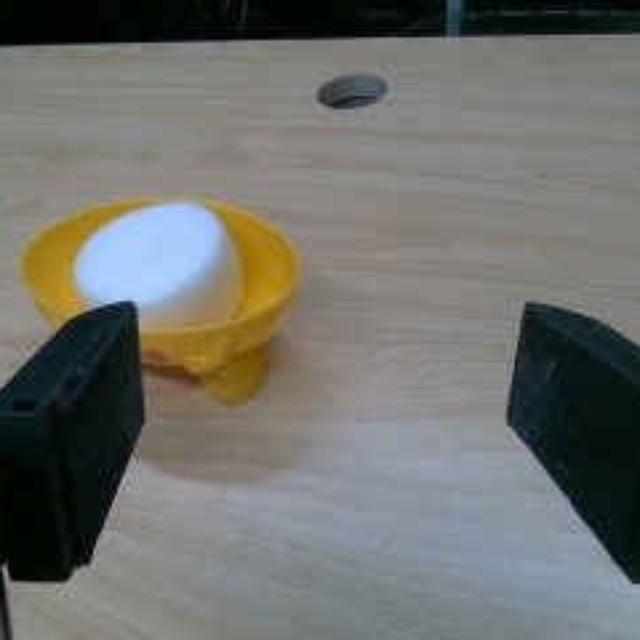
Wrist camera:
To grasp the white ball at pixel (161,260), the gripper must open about 6 centimetres.
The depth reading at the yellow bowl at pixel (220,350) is 21 centimetres.
